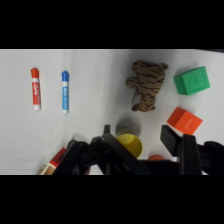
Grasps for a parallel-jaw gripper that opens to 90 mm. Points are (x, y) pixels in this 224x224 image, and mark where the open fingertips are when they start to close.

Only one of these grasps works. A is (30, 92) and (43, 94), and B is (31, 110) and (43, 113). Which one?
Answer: A

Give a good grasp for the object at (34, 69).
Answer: [[30, 89], [43, 89]]

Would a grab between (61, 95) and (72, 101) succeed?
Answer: Yes

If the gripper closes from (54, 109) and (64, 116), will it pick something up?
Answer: No

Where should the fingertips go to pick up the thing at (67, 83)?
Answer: [[60, 92], [72, 92]]

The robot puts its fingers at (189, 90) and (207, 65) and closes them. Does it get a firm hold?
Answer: No

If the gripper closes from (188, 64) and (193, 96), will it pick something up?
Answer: Yes

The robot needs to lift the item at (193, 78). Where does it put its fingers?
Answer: [[186, 96], [190, 66]]

